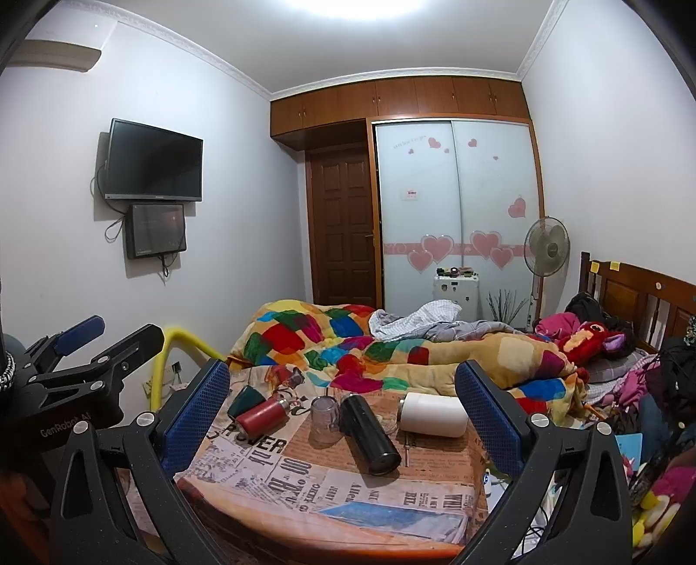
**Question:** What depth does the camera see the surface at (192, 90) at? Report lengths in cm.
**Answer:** 132.8 cm

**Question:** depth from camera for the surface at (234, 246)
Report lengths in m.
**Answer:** 2.038 m

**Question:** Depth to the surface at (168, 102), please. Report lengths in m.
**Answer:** 1.172 m

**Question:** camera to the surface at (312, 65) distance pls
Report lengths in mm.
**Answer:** 1786 mm

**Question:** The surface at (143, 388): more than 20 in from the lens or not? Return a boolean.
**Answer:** True

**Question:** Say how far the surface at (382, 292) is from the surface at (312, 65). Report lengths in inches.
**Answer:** 87.7 in

